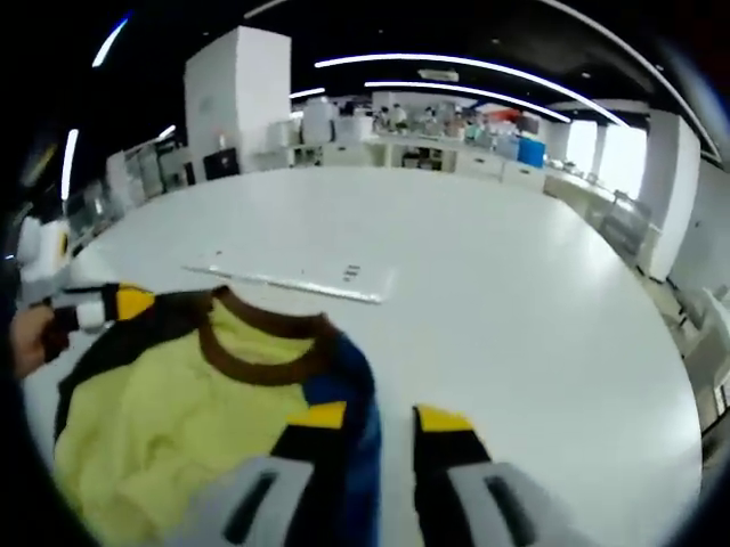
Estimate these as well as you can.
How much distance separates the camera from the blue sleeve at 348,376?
About 5.0 in.

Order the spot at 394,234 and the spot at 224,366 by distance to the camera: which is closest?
The spot at 224,366.

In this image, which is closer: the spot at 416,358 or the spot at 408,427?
The spot at 408,427.

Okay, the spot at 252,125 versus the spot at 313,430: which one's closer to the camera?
The spot at 313,430.

